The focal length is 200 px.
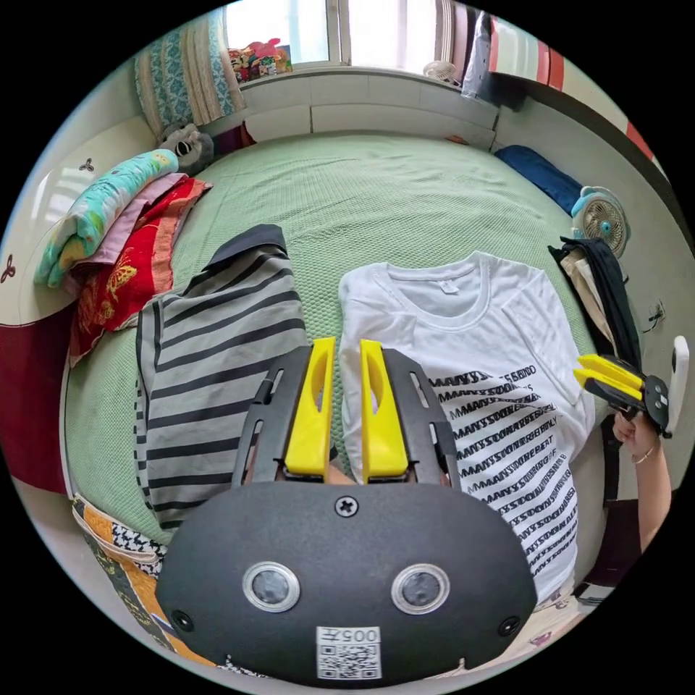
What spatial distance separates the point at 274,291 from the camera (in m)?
0.250

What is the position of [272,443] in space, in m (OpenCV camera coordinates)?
(-0.028, 0.034, 0.067)

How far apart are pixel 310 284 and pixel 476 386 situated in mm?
309

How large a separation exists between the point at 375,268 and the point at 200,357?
12.15 inches

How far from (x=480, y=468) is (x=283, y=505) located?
307mm

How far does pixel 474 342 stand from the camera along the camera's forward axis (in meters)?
0.299

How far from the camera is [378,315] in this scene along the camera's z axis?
305mm

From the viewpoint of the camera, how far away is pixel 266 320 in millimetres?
239

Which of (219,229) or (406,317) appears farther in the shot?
(219,229)

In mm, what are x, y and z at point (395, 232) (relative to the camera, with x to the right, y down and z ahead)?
(98, -254, 384)

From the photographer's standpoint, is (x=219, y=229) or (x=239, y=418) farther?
(x=219, y=229)

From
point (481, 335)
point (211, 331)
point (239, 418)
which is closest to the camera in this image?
point (239, 418)

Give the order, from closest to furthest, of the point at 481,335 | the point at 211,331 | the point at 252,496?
the point at 252,496
the point at 211,331
the point at 481,335

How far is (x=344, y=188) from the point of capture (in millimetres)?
463

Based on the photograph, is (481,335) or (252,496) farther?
(481,335)

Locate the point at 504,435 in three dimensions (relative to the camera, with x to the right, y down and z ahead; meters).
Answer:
(0.241, 0.130, 0.245)

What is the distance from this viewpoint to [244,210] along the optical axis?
45.8cm

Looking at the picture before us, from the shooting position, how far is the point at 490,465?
0.760ft

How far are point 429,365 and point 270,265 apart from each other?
0.272 m

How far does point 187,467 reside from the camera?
180 mm

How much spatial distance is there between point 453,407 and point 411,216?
0.423m

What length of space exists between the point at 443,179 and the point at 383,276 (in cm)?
60.3

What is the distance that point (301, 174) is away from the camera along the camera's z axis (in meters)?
0.530
